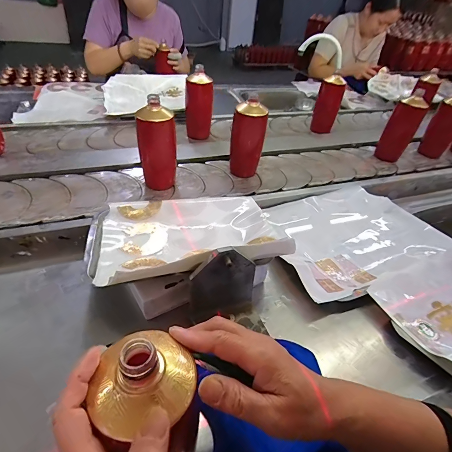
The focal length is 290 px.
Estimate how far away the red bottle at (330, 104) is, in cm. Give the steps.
Opposite edges: (337, 74), (319, 134)
Actual span ~ 22.9 cm
Span in pixels = sqrt((337 - 319)**2 + (134 - 74)**2) = 63 px
Distance from the camera = focal length * actual span / span in pixels = 290 * 22.9 / 63 = 105.4 cm
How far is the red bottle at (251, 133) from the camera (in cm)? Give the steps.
Opposite edges: (253, 98), (240, 178)
Actual span ~ 20.2 cm
Span in pixels = sqrt((253 - 240)**2 + (178 - 98)**2) = 81 px
Distance from the camera = focal length * actual span / span in pixels = 290 * 20.2 / 81 = 72.3 cm
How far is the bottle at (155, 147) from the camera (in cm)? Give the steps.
Opposite edges: (152, 93), (161, 190)
Actual span ~ 21.9 cm
Span in pixels = sqrt((161 - 152)**2 + (190 - 93)**2) = 97 px
Distance from the camera = focal length * actual span / span in pixels = 290 * 21.9 / 97 = 65.5 cm
